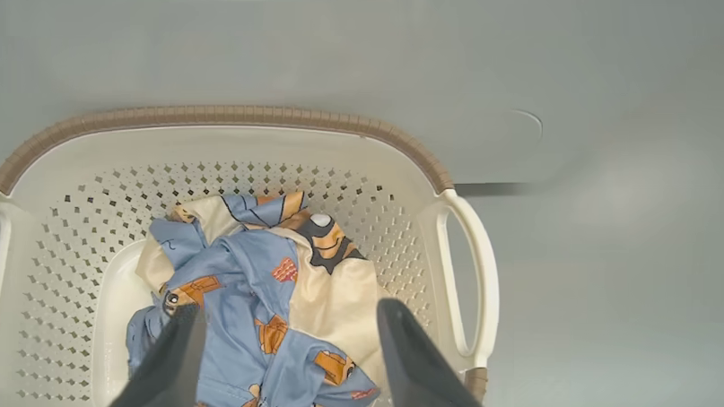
- distance from camera to the spot at pixel [26, 352]?
- The camera is 0.234 m from the spot at pixel [26, 352].
- Is a cream perforated plastic basket visible? Answer yes or no.
- yes
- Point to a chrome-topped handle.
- I can't find the chrome-topped handle in this picture.
